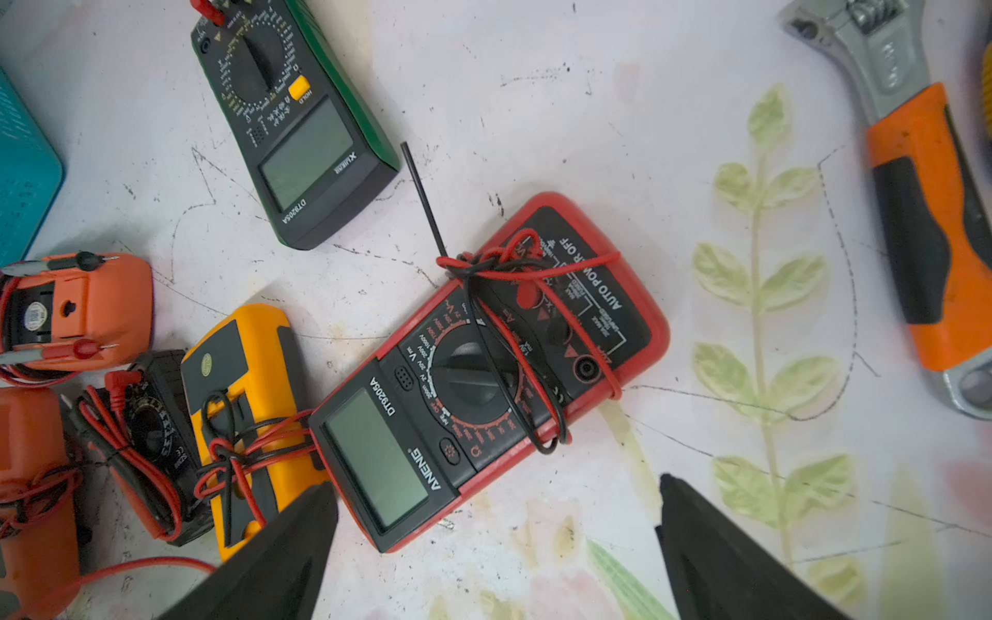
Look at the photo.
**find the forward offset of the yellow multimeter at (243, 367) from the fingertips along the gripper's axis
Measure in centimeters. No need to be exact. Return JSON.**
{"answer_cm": 10}

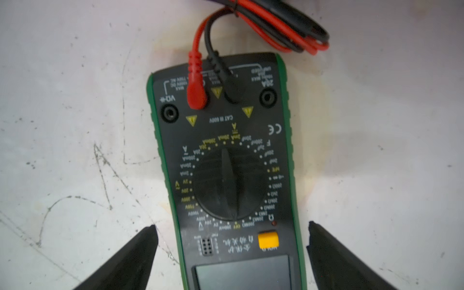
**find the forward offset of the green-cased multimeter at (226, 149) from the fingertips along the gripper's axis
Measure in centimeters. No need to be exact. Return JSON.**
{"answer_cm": 2}

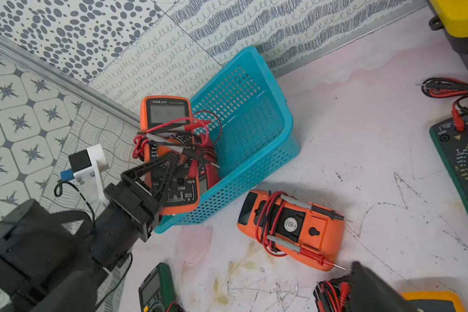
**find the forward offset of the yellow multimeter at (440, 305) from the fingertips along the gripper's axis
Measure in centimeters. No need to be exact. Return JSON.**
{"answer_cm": 11}

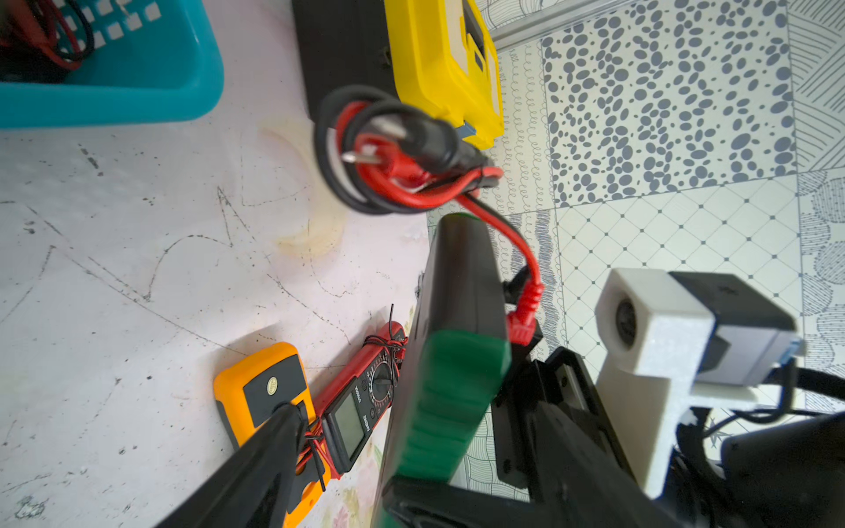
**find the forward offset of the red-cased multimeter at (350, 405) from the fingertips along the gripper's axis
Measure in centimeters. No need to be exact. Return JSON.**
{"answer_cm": 17}

